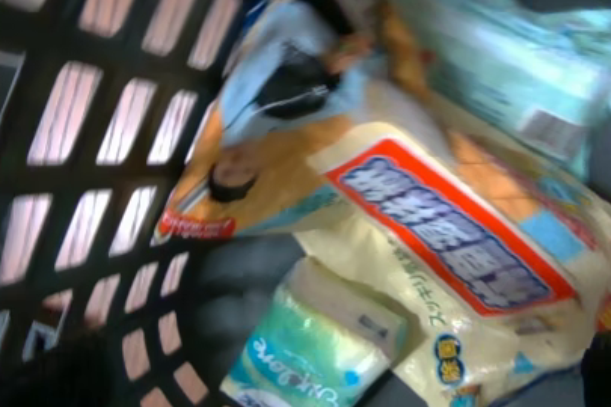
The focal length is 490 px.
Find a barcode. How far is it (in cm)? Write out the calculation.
Pixel: (548, 131)
Edge pixels: (526, 124), (578, 144)
Size in pixels = √((578 − 526)² + (144 − 124)²) = 56 px
True size ≈ 2.3 cm
Distance = focal length × true size ÷ size in pixels = 490 × 2.3 ÷ 56 = 20.1 cm
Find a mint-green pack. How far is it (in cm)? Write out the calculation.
Pixel: (325, 342)
Edge pixels: (262, 323), (365, 391)
Size in pixels = √((365 − 262)² + (391 − 323)²) = 123 px
True size ≈ 5.0 cm
Distance = focal length × true size ÷ size in pixels = 490 × 5.0 ÷ 123 = 19.9 cm
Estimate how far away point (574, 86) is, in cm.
18.7
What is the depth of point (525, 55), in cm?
18.8
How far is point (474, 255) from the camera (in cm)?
16.8
